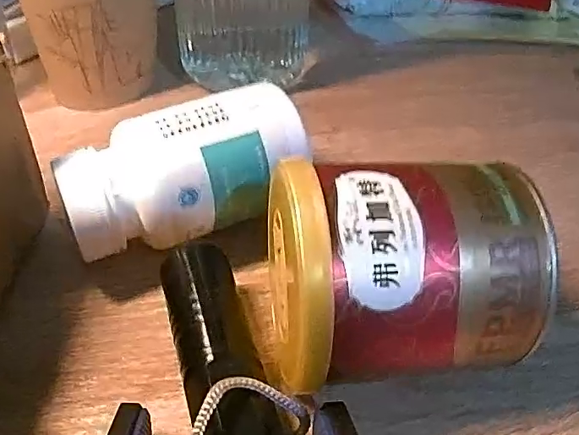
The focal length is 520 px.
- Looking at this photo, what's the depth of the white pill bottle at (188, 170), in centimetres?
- 14.4 centimetres.
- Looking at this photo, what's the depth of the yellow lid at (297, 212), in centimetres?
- 10.2 centimetres.
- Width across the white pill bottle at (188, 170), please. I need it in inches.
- 1.5 inches.
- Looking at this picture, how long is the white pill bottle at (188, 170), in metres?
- 0.073 metres.
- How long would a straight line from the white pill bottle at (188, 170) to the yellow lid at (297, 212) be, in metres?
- 0.052 metres.
